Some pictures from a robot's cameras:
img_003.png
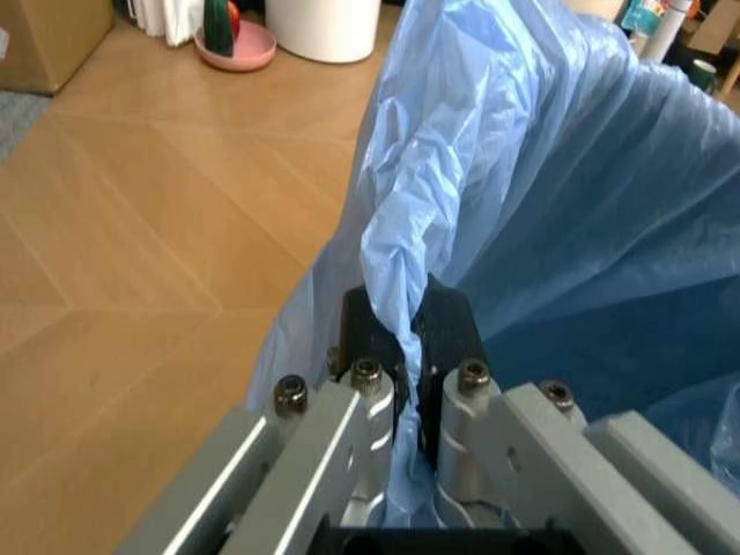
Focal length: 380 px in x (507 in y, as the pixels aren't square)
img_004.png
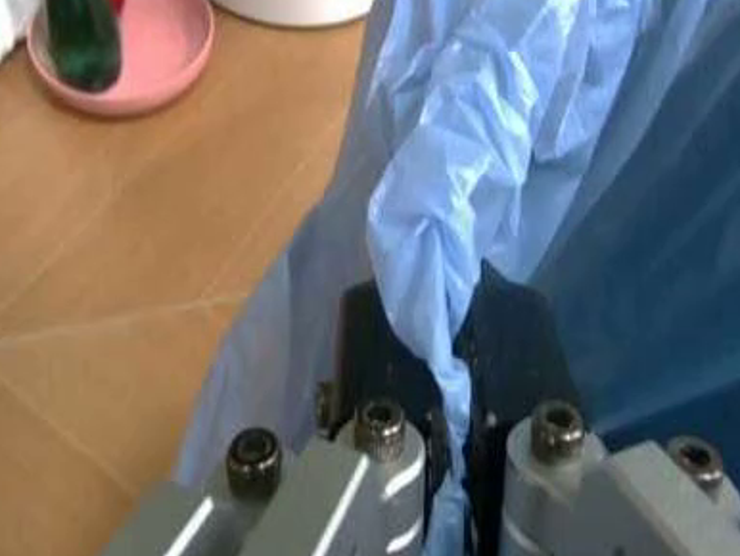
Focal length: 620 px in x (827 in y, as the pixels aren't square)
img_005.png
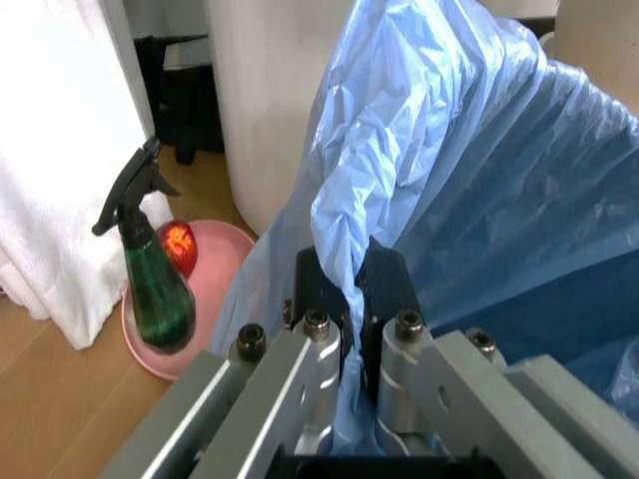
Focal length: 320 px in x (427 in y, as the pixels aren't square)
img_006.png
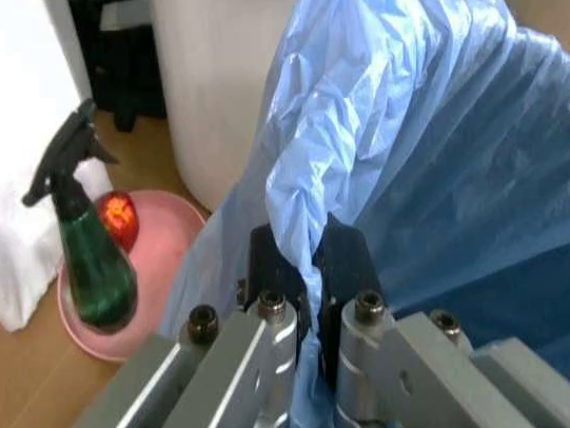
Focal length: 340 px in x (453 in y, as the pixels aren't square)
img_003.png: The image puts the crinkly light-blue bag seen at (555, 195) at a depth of 18.5cm.
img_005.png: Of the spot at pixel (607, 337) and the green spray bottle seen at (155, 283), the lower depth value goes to the spot at pixel (607, 337).
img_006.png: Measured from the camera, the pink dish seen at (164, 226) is 53.1cm away.
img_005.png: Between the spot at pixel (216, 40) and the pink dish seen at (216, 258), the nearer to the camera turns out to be the spot at pixel (216, 40).
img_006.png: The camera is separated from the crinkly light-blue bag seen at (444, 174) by 20.3cm.
